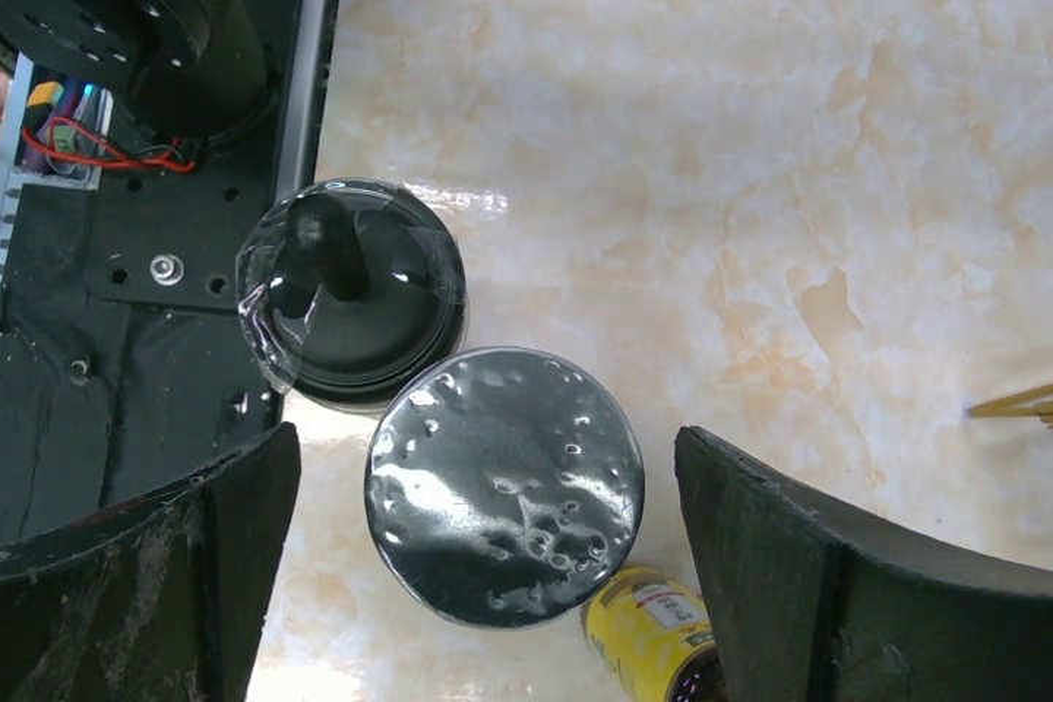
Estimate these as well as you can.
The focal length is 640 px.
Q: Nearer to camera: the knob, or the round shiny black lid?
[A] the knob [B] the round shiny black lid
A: [B]
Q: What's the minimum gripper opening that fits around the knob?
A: 1.4cm.
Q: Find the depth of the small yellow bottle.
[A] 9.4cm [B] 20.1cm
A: [B]
